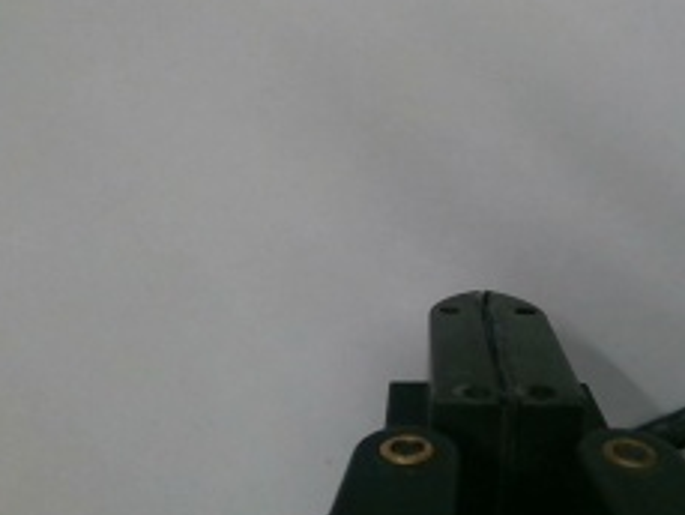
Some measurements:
At what distance from the camera does point 459,333 appear?
Estimated at 8.6 centimetres.
Tell me the distance from the viewpoint to point 1,169.
Approximately 15.1 centimetres.
Could you check which is nearer to the camera, point 614,139 or point 647,438?
Pretty sure it's point 647,438.
In this picture, how far from the camera is point 186,112?
Looks like 14.4 centimetres.
Guess how far point 557,399 is from the lens.
6.9 centimetres or so.
Depth reading at point 653,276?
It's 10.8 centimetres away.
